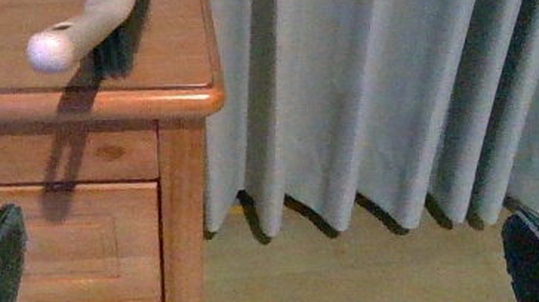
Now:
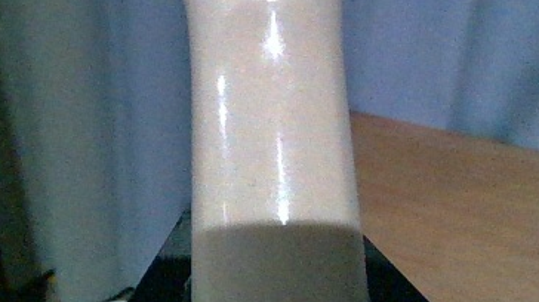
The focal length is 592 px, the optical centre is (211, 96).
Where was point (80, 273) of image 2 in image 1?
hidden
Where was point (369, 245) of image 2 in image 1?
on the gripper
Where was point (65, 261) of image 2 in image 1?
hidden
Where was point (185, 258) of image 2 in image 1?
on the gripper
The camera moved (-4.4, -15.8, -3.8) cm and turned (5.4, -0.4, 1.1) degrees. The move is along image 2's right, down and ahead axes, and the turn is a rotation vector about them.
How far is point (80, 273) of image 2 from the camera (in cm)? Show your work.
In image 1: hidden, so can't triangulate
Estimated depth: about 79.1 cm
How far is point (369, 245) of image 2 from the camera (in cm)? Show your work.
In image 1: it moves with the camera, so can't triangulate
Estimated depth: about 8.5 cm
